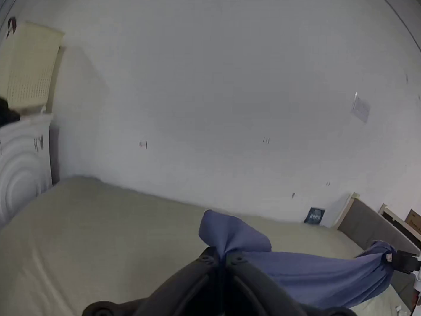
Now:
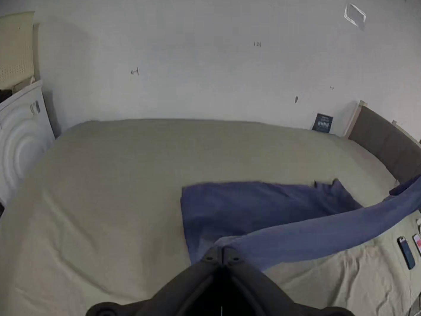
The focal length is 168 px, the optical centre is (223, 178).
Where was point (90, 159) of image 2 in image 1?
[82, 232]
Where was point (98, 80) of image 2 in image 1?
[105, 138]
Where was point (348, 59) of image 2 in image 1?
[347, 154]
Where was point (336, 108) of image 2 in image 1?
[330, 201]
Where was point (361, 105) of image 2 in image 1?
[353, 197]
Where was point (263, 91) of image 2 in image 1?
[263, 186]
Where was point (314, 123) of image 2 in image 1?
[306, 216]
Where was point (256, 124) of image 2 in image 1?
[251, 218]
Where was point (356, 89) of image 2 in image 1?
[350, 182]
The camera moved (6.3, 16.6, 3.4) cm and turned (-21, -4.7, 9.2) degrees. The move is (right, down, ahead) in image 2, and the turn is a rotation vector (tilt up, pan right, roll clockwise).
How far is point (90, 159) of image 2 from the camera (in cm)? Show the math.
Match in image 1: (82, 232)
Lens distortion: too large to triangulate
Estimated depth ≈ 51.8 cm
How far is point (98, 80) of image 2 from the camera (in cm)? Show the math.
Match in image 1: (105, 138)
Lens distortion: too large to triangulate
Estimated depth ≈ 68.0 cm
